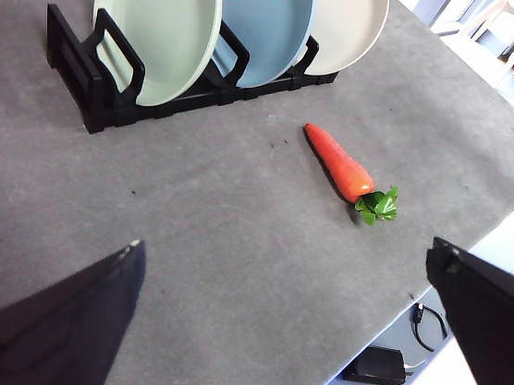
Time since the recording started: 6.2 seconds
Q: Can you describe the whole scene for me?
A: I'm looking down at a grey tabletop where a carrot with a green leafy top lies by itself. Near the top of the view, a black rack holds pale green, blue and cream plates upright. Dark gripper jaws show at the lower left and right, and a black device and a cable can be seen beyond the table's edge.
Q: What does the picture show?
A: It shows a grey surface with a carrot lying on it and a black rack holding several plates, seen between the dark jaws of a gripper.
Q: Could you tell me how far to the left or right the rack at column 88, row 85 is from the fingers?
A: Looks like 7.9 in to the left.
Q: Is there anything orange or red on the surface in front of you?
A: Yes, there is.
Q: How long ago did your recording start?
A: The recording started 6.2 seconds ago.
